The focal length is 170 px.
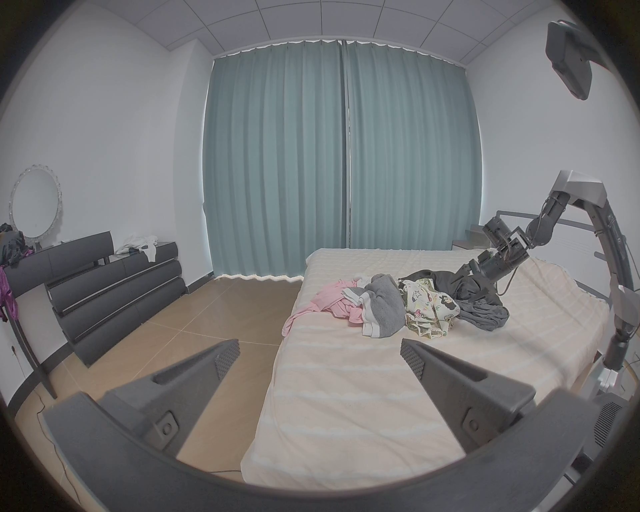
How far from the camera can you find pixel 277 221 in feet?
5.912

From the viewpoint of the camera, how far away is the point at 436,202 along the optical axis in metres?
1.654

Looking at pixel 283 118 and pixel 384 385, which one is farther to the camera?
pixel 283 118

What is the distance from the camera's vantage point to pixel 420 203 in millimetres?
1667

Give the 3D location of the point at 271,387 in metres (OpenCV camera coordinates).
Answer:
(-0.110, 0.302, 0.329)

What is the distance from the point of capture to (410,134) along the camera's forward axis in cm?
146.8

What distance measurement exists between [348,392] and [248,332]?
38.51 inches

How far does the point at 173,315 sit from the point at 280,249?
4.064ft

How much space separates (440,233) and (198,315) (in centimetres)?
256.8

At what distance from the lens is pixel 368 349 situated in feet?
1.326

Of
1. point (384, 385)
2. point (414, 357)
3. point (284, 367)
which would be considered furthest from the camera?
point (284, 367)

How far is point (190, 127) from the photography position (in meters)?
1.277

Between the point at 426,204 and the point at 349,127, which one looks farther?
the point at 426,204

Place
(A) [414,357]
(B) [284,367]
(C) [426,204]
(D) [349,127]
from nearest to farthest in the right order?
(A) [414,357] → (B) [284,367] → (D) [349,127] → (C) [426,204]

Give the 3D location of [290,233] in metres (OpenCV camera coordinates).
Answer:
(-0.309, -0.240, 1.831)

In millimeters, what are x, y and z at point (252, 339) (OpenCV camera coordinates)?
(-428, 538, 997)

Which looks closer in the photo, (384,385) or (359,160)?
(384,385)

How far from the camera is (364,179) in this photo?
1628mm

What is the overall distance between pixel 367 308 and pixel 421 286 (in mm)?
233

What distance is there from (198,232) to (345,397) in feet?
6.630

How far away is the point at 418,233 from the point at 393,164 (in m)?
0.790

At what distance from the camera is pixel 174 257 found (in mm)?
1370

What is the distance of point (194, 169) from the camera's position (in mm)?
1480
